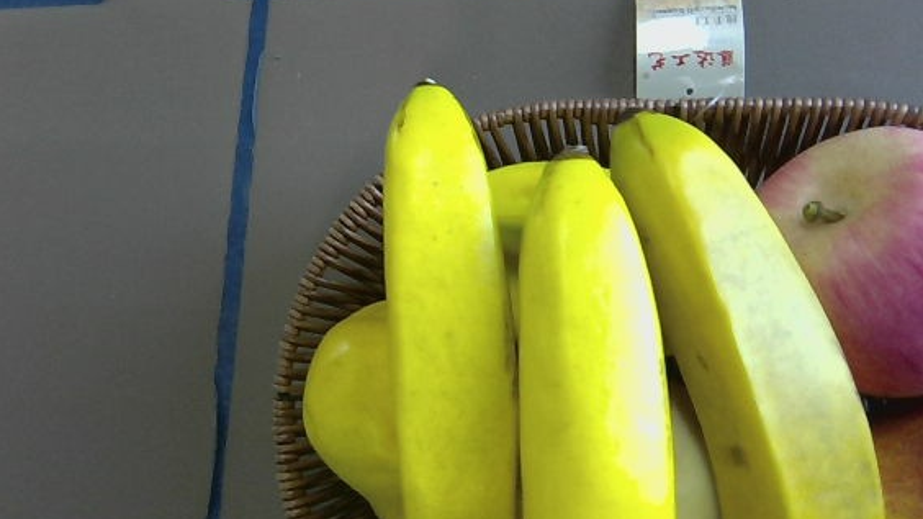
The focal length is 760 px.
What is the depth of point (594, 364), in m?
0.201
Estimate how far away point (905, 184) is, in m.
0.220
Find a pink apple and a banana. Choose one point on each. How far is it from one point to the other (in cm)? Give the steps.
Pink apple: at (859, 205), depth ≈ 22.7 cm
Banana: at (747, 328), depth ≈ 20.8 cm
Gap across the image ≈ 5.3 cm
Depth gap = 22.7 − 20.8 = 1.9 cm
Distance = √(gap across the image² + depth gap²) = √(5.3² + 1.9²) = 5.6 cm
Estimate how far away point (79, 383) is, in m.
0.368
